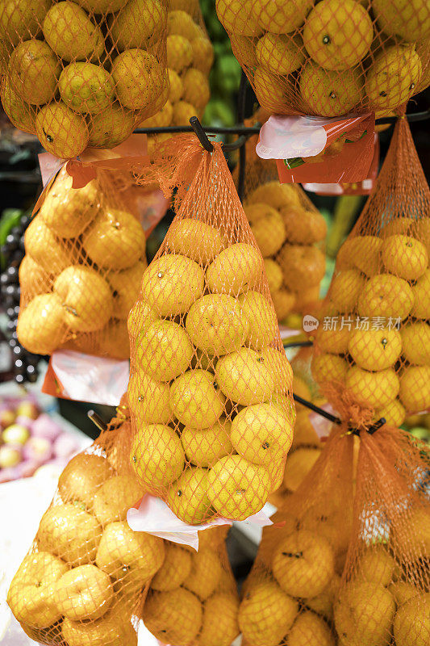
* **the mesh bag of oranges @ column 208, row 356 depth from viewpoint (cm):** 65.5
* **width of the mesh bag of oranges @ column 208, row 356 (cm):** 13.5
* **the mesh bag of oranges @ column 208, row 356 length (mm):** 340
